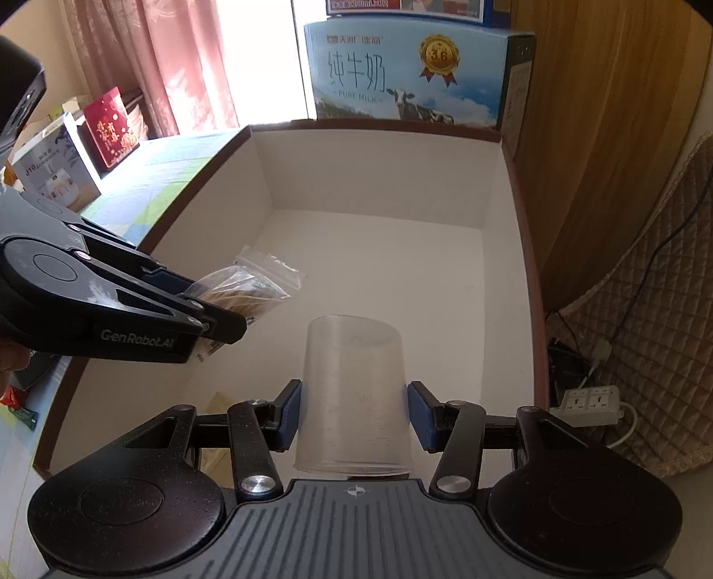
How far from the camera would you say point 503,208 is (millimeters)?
229 mm

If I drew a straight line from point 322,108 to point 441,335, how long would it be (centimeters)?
36.5 cm

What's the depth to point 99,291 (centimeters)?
9.0 cm

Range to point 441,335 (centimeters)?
26.5 cm

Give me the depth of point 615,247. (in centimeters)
55.6 cm

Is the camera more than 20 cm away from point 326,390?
no

